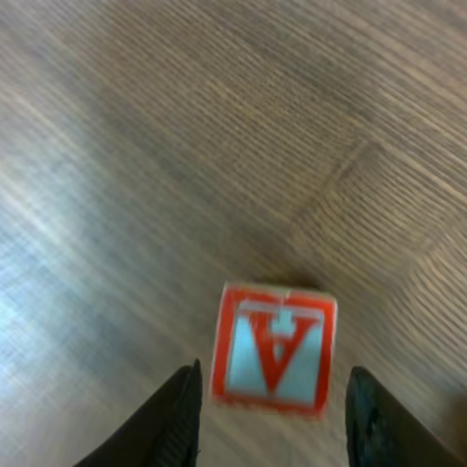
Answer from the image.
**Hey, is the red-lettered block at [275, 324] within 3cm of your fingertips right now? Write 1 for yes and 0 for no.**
1

